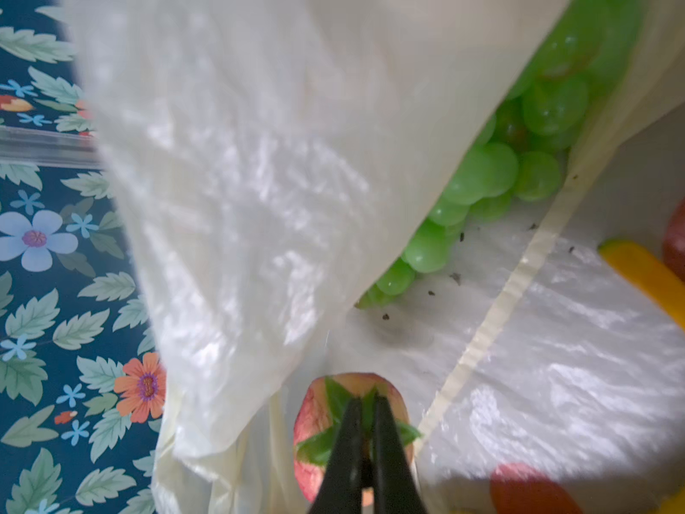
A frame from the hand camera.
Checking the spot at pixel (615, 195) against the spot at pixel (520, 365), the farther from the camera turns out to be the spot at pixel (520, 365).
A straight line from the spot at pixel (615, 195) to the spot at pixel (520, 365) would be 0.079 m long.
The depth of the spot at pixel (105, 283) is 0.511 m.
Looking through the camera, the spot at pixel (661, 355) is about 0.096 m away.
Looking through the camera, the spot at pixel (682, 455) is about 0.095 m away.
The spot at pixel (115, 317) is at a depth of 0.515 m.
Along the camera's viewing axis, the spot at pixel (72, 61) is 0.332 m out.
